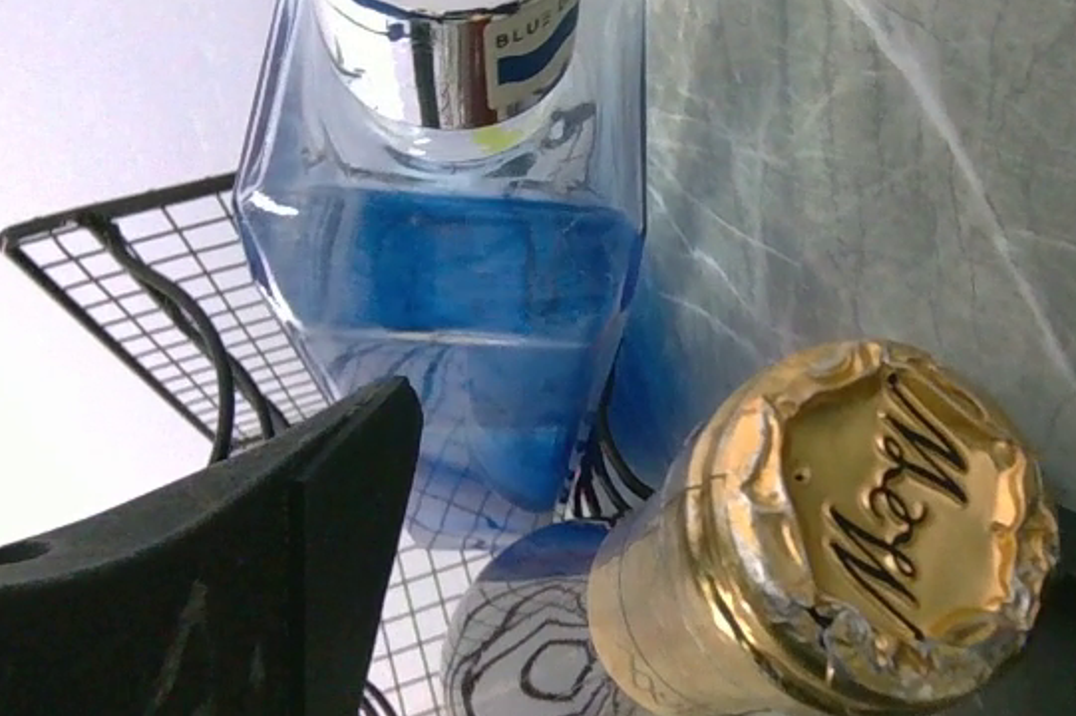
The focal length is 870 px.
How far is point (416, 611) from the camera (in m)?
0.507
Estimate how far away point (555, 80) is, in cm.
11.9
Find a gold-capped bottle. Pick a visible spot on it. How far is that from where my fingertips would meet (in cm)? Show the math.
Where the fingertips would meet: at (610, 406), depth ≈ 14.9 cm
Gold-capped bottle: at (818, 579), depth ≈ 6.3 cm
Forward = object depth − fingertip depth = 6.3 − 14.9 = -8.6 cm
Right of the fingertips ≈ 1.8 cm
Down from the fingertips ≈ 0.2 cm
Distance = √(forward² + right² + down²) = √((-8.6)² + 1.8² + 0.2²) = 8.8 cm
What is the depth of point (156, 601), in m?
0.069
